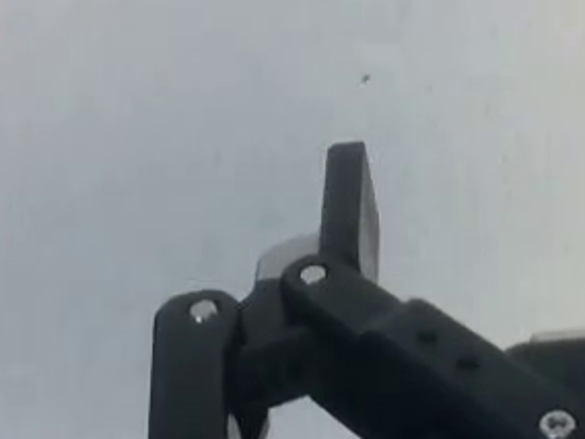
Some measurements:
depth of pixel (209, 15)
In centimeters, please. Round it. Approx. 43 cm.
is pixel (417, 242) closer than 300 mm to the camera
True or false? False.
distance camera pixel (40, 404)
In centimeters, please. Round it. Approx. 56 cm.
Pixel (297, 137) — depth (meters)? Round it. Approx. 0.45 m.
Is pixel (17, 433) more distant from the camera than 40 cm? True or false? True.
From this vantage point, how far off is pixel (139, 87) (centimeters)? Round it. Approx. 45 cm.
